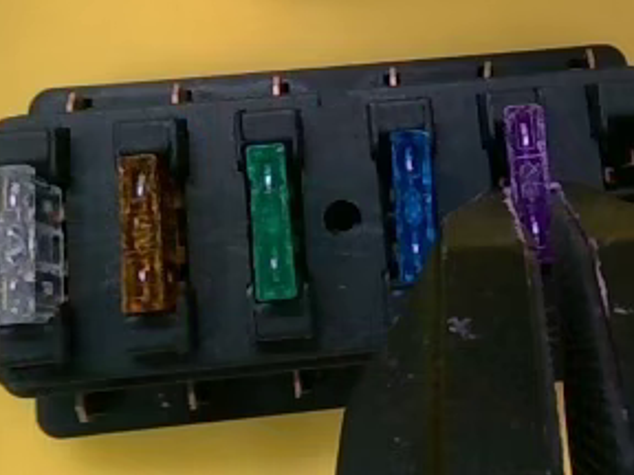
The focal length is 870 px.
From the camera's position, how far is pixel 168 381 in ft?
0.412

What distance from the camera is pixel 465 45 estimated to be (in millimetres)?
145

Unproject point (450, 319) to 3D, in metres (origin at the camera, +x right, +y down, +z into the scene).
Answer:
(0.011, 0.007, 0.070)

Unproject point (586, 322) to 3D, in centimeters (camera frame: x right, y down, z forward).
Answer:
(2.3, 0.7, 7.1)

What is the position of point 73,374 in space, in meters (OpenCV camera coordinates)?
(-0.031, 0.018, 0.123)

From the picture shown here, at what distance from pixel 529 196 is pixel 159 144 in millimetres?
51

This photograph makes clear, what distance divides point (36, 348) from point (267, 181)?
0.037 meters

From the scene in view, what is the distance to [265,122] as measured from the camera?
0.121 m

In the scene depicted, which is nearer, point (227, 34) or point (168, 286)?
point (168, 286)

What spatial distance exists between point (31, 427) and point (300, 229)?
5.8cm

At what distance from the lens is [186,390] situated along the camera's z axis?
0.427 feet

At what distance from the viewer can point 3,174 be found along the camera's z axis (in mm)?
121

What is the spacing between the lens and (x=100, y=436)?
14.7 cm

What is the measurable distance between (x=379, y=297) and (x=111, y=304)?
36 mm

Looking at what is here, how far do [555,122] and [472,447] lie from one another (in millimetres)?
70

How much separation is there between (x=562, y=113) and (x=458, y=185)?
0.018m

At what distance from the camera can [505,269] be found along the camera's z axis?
0.074m

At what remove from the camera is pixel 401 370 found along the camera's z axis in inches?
2.73

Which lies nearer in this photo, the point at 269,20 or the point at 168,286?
the point at 168,286

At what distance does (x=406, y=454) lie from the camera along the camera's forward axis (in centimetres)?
6.3
